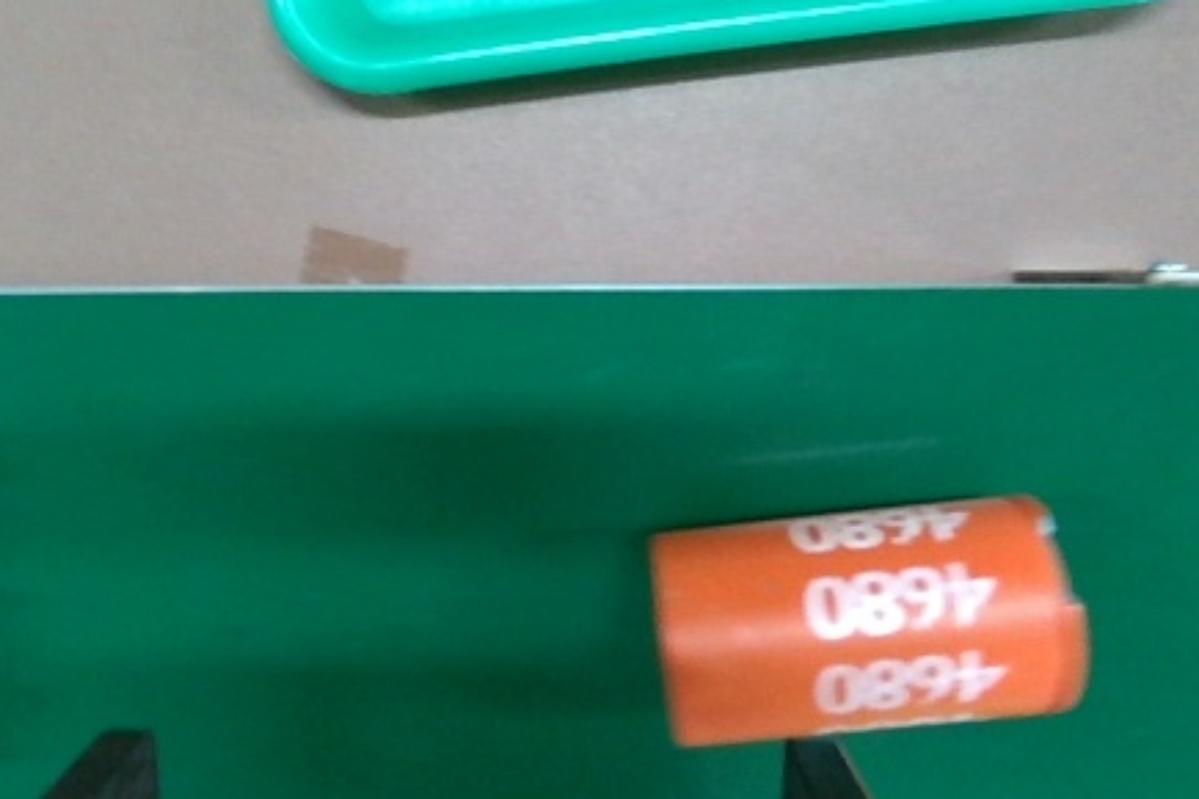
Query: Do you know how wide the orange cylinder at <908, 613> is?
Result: 4.5cm
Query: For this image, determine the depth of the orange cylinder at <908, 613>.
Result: 21.2cm
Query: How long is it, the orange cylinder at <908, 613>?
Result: 8.2cm
